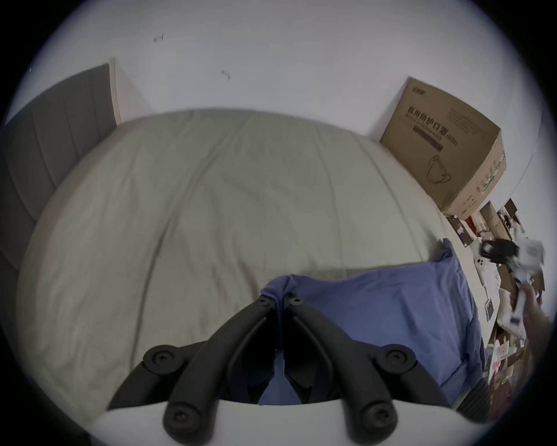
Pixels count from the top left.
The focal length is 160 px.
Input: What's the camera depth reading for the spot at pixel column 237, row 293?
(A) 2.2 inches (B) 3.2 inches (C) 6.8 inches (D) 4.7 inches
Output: C
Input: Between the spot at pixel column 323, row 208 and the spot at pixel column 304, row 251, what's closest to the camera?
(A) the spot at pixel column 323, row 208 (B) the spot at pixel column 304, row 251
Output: B
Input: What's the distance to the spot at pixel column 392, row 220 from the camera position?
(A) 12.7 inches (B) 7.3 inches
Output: A
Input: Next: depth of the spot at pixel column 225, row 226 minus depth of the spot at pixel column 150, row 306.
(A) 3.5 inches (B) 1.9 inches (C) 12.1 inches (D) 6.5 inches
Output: A
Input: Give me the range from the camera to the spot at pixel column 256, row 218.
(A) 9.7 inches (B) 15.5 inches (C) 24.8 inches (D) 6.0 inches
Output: A
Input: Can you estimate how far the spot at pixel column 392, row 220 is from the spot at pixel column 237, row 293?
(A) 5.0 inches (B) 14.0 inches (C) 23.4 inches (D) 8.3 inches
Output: B
